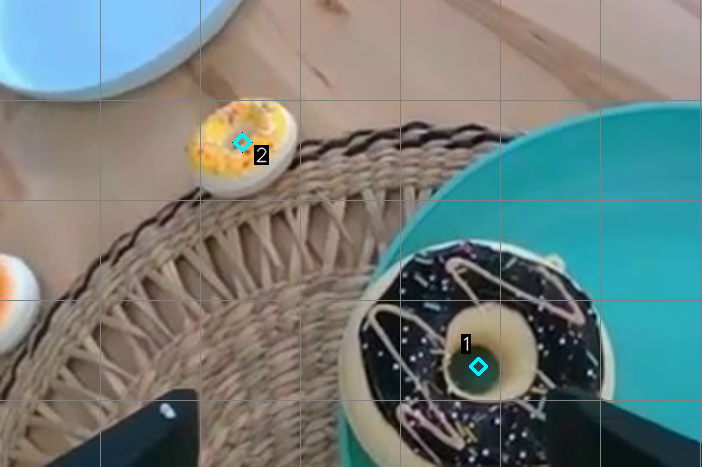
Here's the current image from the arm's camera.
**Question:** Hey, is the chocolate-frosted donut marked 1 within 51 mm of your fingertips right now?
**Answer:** No

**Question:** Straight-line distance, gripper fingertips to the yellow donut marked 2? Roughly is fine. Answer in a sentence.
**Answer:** That's about 203 mm.

